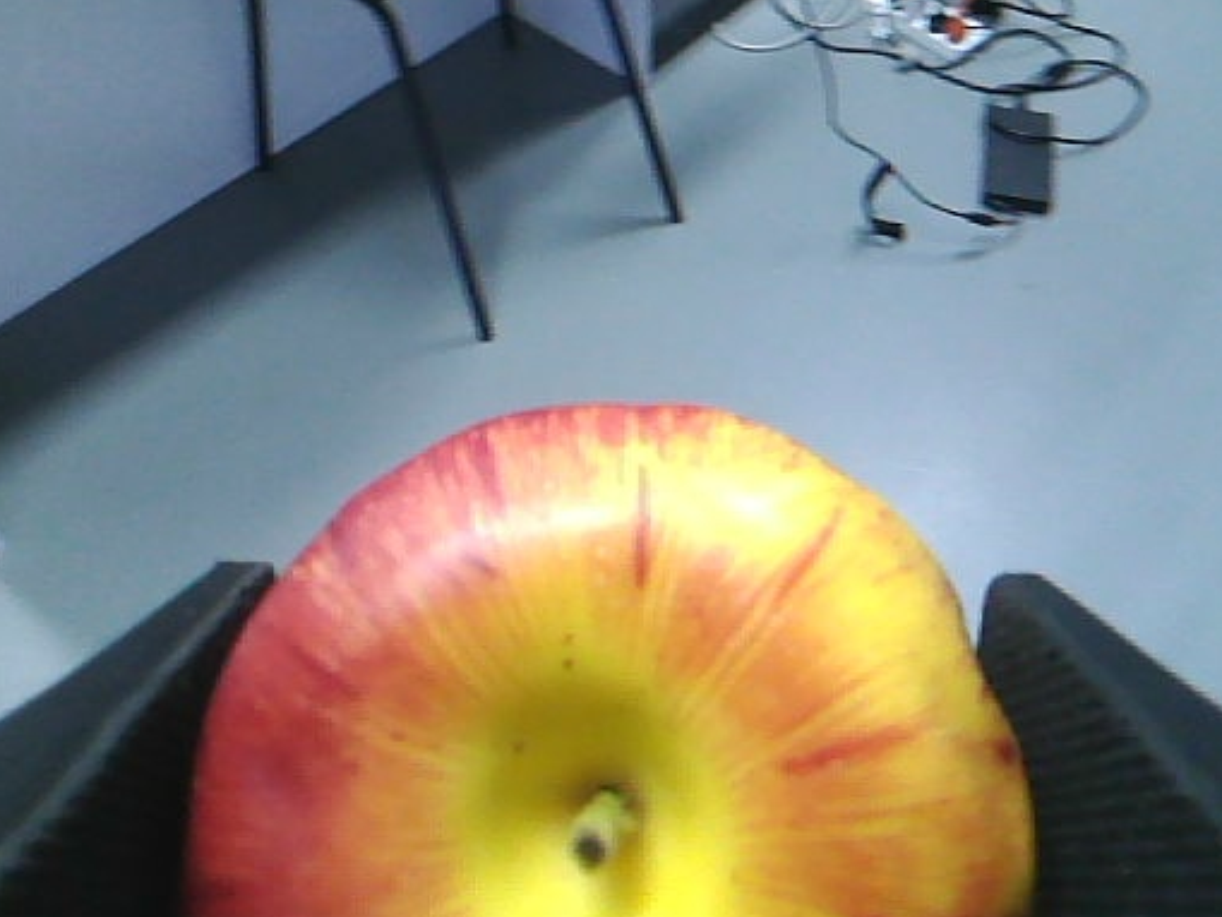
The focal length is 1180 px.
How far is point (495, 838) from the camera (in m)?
0.096
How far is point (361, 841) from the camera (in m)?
0.093
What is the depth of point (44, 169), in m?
1.567
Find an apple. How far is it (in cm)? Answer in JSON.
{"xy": [615, 694], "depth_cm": 9.9}
